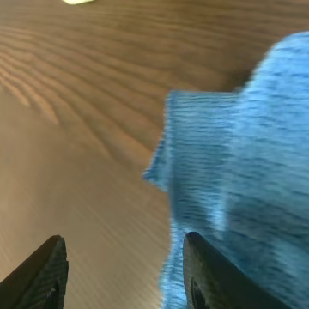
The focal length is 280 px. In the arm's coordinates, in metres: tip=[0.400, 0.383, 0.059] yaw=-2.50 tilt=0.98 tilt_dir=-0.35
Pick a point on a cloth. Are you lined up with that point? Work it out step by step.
Cloth: pixel (293, 136)
Going straight down, the gripper lands at: (199, 255)
Error right in the image ≈ 0.055 m
Error up in the image ≈ 0.039 m
Image right, in the arm's axes = (cos(yaw), sin(yaw)) = (cos(-2.50), sin(-2.50)) = (-0.801, -0.598)
Image up, in the arm's axes = (-sin(yaw), cos(yaw)) = (0.598, -0.801)
Move = error right × image right + error up × image up = 0.055 × (-0.801, -0.598) + 0.039 × (0.598, -0.801) = (-0.021, -0.064) m
Target = tip + move = (0.400, 0.383) + (-0.021, -0.064) = (0.379, 0.319) m
Distance to move = √((-0.021)² + (-0.064)²) = 0.067 m
Lined up (within 0.02 m)? 0.067 ≥ 0.02, so no
